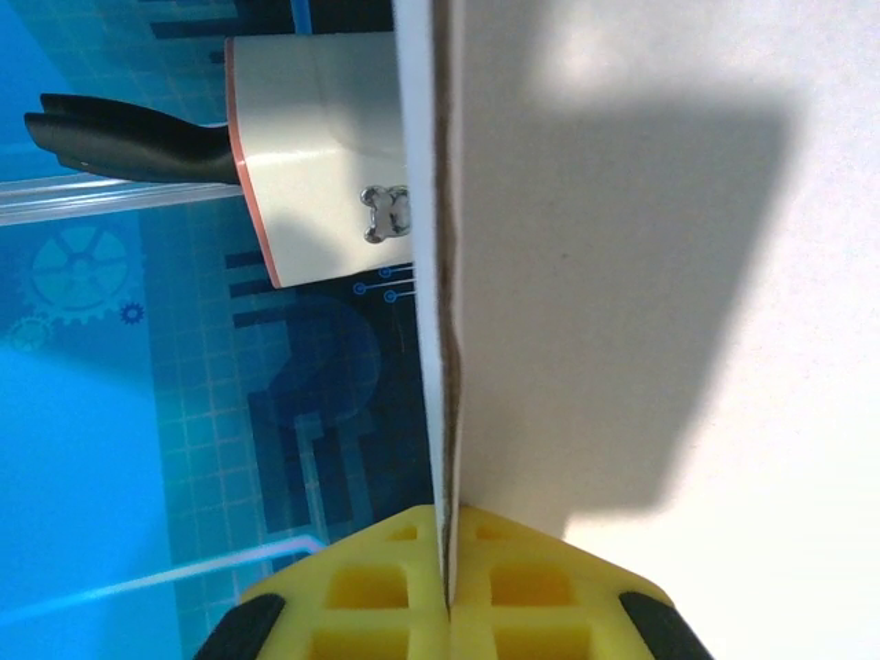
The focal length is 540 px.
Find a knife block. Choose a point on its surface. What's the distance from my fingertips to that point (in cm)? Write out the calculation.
Where the fingertips would meet: pixel (450, 535), depth: about 9.3 cm
Knife block: pixel (312, 102), depth: about 30.0 cm
Ahead = object depth - fingertip depth = 30.0 - 9.3 = 20.7 cm
Right of the fingertips: about -7.4 cm
Down from the fingertips: about -16.5 cm
Total distance = sqrt(ahead^2 + right^2 + down^2) = sqrt(20.7^2 + (-7.4)^2 + (-16.5)^2) = 27.5 cm
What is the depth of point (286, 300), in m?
0.723
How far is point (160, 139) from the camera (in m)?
0.335
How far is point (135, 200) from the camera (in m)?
0.722
